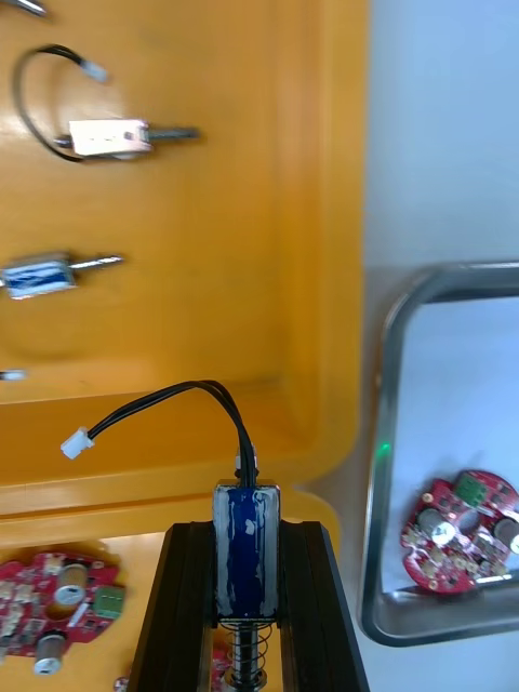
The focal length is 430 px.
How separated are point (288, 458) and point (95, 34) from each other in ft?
0.66

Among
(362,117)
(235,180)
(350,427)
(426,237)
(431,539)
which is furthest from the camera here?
(431,539)

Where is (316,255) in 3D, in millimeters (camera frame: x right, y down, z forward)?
(25, -30, 161)

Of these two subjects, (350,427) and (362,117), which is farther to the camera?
(350,427)

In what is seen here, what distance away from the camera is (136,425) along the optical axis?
0.682 feet

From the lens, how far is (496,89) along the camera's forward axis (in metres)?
0.21

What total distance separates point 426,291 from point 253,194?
3.80 inches

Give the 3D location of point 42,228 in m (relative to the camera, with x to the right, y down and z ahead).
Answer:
(-0.099, -0.051, 0.202)

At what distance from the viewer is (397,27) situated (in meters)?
0.20

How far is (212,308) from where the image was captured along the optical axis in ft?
0.74

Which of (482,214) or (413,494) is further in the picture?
(413,494)

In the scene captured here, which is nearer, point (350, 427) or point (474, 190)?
point (350, 427)

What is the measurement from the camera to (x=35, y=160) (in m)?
0.19

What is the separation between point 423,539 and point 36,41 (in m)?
0.34

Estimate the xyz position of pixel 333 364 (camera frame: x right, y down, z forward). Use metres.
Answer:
(0.034, 0.012, 0.171)

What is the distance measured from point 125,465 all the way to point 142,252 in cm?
10.1

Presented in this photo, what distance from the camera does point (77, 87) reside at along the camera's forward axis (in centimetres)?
18.5

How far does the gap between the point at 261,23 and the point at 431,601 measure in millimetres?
364

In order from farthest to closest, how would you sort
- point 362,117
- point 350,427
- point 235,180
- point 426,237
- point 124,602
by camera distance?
point 124,602
point 426,237
point 235,180
point 350,427
point 362,117

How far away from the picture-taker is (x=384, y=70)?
20.0cm

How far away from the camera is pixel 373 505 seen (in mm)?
260

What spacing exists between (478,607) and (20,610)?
301 mm

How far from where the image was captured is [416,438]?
10.39 inches
